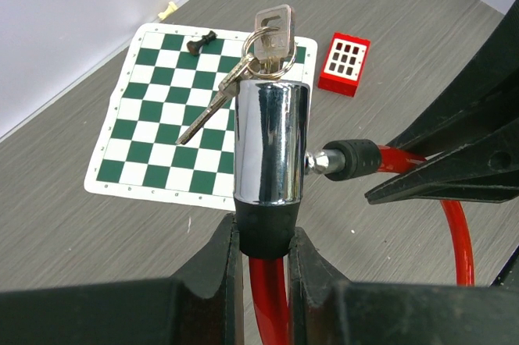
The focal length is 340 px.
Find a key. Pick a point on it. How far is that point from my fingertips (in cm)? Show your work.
Where the fingertips would meet: at (270, 229), depth ≈ 14.9 cm
Key: at (273, 46), depth ≈ 10.4 cm
Ahead = object depth - fingertip depth = 10.4 - 14.9 = -4.5 cm
Right of the fingertips ≈ 0.2 cm
Down from the fingertips ≈ -6.2 cm
Total distance = √(ahead² + right² + down²) = √((-4.5)² + 0.2² + (-6.2)²) = 7.7 cm
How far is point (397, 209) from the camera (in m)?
0.51
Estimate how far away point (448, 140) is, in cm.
18.0
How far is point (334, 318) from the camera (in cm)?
4.2
